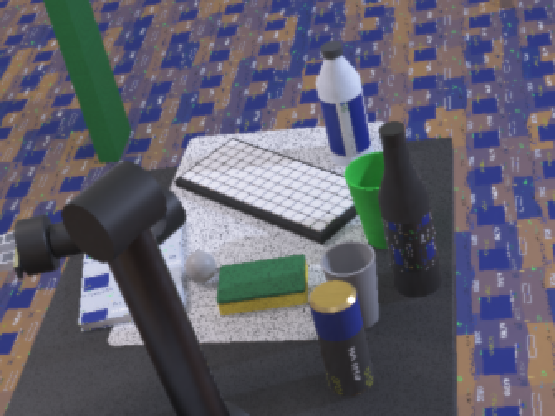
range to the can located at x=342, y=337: 1.27 m
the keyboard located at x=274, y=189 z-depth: 1.66 m
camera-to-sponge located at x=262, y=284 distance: 1.48 m
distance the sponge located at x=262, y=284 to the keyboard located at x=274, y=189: 0.22 m
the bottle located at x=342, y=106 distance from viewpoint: 1.64 m
